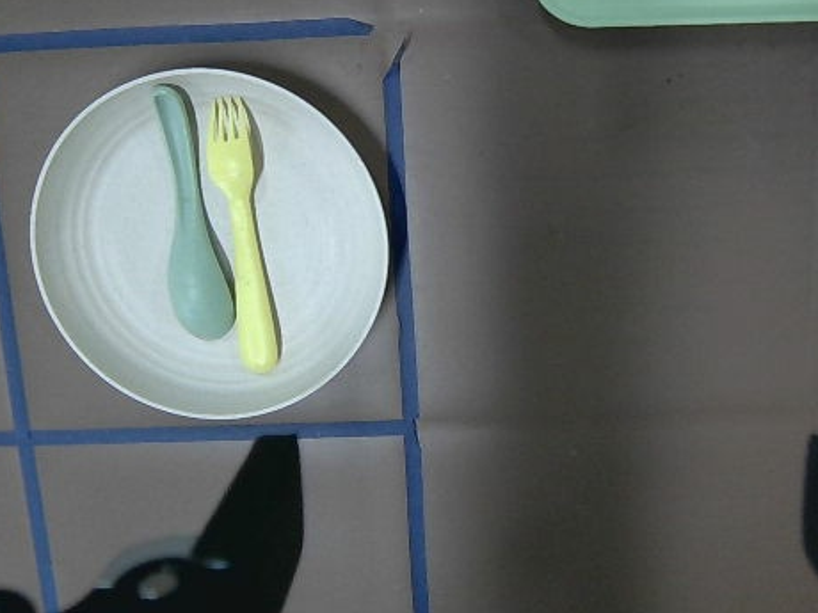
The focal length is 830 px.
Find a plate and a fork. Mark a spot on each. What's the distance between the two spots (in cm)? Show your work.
Plate: at (104, 189), depth: about 47.8 cm
Fork: at (232, 134), depth: about 45.9 cm
Offset in the image plane: about 8.5 cm
Depth offset = 47.8 - 45.9 = 1.9 cm
Straight-line distance = sqrt(offset in the image plane^2 + depth offset^2) = sqrt(8.5^2 + 1.9^2) = 8.7 cm
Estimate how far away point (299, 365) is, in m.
0.491
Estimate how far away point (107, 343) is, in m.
0.499
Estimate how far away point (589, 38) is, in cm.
45.6
